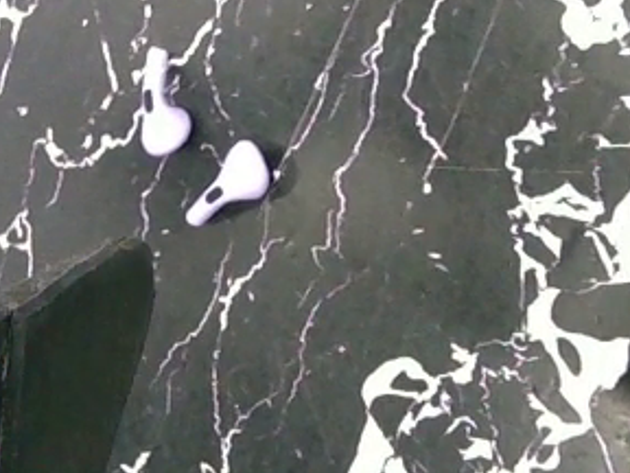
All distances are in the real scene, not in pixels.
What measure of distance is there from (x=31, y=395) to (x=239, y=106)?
0.516 feet

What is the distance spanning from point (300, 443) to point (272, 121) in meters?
0.092

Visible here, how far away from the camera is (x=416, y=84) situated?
22.6 centimetres

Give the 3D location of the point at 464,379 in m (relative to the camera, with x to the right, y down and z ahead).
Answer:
(0.039, 0.037, 0.223)

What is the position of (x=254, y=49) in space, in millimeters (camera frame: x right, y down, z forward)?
(-17, -55, 254)

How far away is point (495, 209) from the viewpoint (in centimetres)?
21.6

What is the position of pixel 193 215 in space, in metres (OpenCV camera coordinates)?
(-0.034, -0.007, 0.260)

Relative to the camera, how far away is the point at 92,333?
13.0cm

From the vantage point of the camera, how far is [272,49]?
250mm

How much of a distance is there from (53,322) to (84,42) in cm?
19.3

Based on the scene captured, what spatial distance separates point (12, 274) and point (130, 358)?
18.2cm

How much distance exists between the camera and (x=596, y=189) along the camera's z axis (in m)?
0.201

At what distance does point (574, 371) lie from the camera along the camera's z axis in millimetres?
207

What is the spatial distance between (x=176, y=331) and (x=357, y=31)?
107 millimetres

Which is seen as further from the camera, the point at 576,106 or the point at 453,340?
the point at 453,340

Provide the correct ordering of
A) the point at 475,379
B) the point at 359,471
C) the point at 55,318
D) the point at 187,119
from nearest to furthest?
the point at 55,318 < the point at 475,379 < the point at 359,471 < the point at 187,119

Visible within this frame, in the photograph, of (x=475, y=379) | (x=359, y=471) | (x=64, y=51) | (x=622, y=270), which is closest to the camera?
(x=622, y=270)

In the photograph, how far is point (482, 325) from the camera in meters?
0.220

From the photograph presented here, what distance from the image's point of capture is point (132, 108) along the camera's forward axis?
280 millimetres

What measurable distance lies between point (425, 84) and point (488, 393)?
81 mm

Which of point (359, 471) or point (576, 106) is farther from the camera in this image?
point (359, 471)

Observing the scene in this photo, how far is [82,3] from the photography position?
0.950 ft

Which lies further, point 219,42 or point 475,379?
point 219,42
